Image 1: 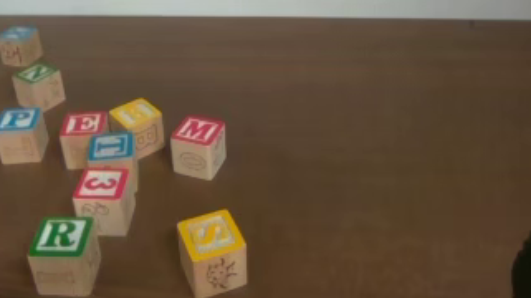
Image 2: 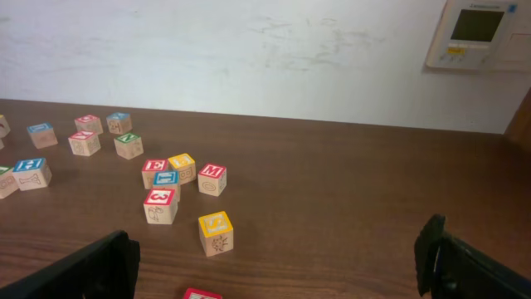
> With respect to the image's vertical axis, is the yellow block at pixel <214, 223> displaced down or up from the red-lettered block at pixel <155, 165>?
Down
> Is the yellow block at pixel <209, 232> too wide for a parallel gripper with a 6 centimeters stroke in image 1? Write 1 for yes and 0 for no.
0
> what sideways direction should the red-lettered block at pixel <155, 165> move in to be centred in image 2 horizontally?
Right
